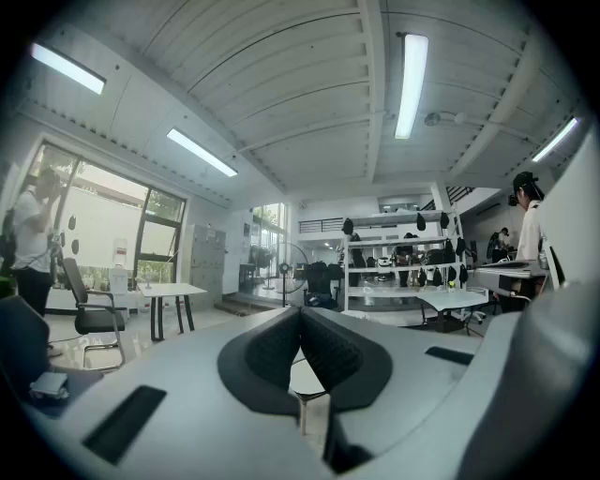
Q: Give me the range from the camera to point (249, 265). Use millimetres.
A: 4839
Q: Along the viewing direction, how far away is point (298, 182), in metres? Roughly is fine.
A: 3.37
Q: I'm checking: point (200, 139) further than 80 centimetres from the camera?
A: Yes.
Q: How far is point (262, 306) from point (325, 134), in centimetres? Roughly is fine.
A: 366
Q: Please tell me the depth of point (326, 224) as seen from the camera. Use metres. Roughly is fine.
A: 8.71
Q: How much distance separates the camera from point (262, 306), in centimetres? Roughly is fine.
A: 306
